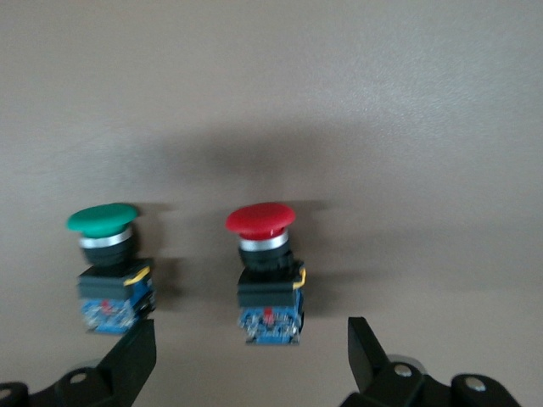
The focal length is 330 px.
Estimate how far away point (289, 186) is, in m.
0.20
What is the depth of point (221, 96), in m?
0.19
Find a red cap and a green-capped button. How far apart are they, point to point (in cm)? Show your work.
Red cap: pixel (260, 220), depth ≈ 18.0 cm
Green-capped button: pixel (103, 220), depth ≈ 19.3 cm
Offset in the image plane ≈ 9.4 cm
Depth offset = 19.3 - 18.0 = 1.3 cm
Straight-line distance = sqrt(offset in the image plane^2 + depth offset^2) = sqrt(9.4^2 + 1.3^2) = 9.5 cm
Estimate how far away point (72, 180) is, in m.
0.22
